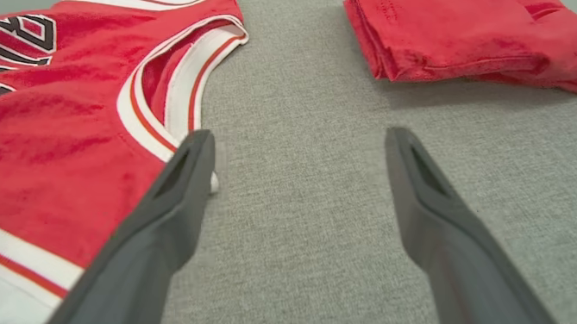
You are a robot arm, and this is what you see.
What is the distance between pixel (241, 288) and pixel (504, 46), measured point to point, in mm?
~184 mm
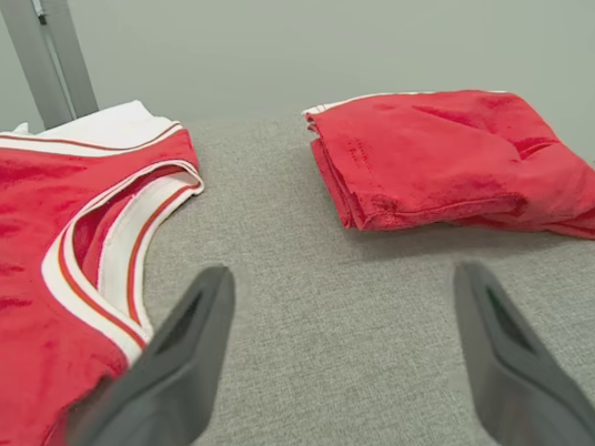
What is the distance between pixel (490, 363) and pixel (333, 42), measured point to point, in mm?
~752 mm
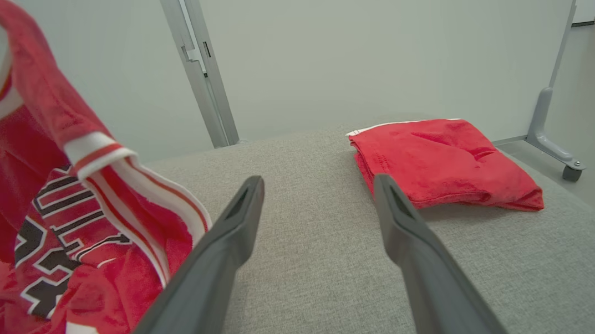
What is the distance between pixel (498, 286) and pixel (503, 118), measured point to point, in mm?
~882 mm
